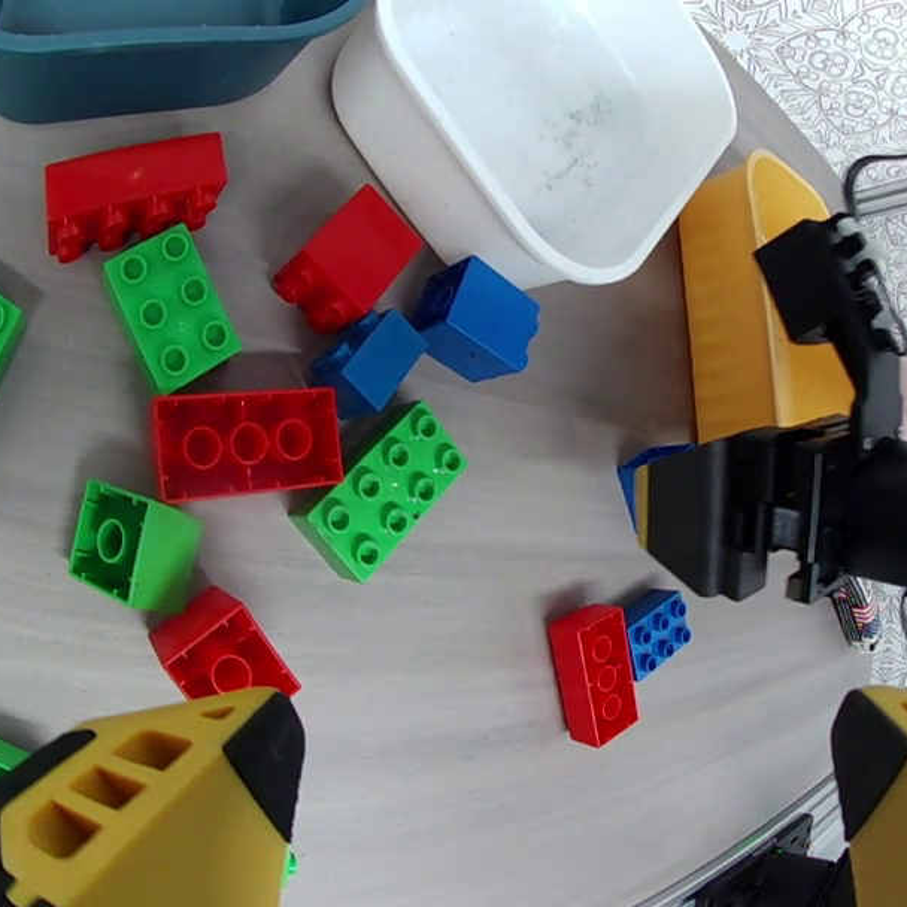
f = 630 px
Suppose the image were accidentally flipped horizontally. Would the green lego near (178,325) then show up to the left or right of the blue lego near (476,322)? right
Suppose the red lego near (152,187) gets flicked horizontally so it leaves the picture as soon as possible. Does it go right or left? left
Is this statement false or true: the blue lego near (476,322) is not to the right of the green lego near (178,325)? false
